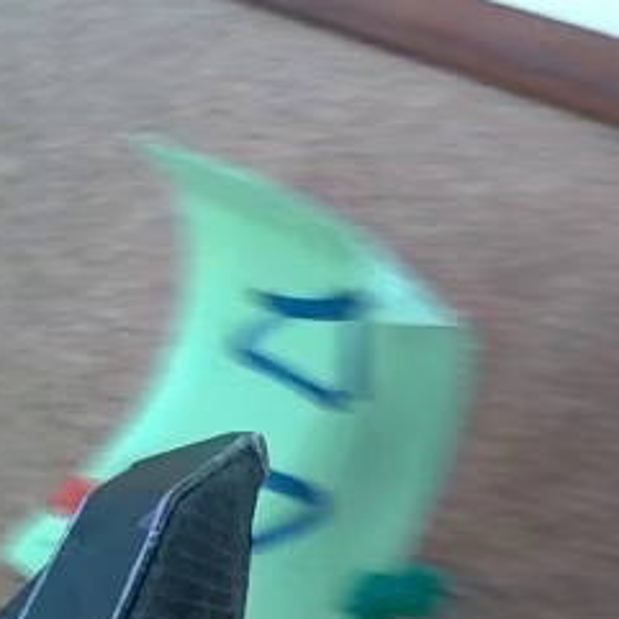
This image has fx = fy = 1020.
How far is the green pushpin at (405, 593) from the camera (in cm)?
14.6
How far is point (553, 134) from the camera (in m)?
0.189
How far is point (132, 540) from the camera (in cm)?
7.5
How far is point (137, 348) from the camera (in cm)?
17.5
